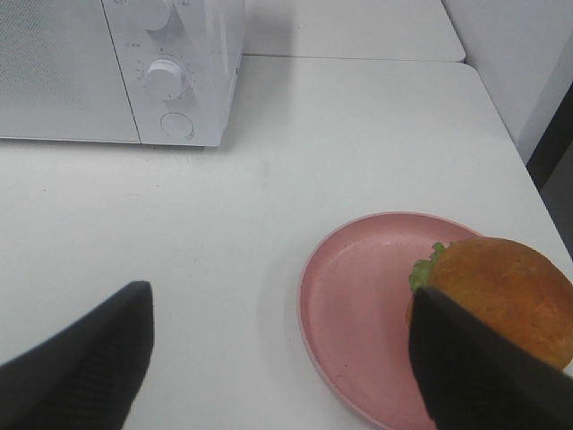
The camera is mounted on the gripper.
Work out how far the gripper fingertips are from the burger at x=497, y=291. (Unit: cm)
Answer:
19.0
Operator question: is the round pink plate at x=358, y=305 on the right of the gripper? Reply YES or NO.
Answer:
YES
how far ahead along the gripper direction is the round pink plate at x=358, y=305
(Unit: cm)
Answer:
22.0
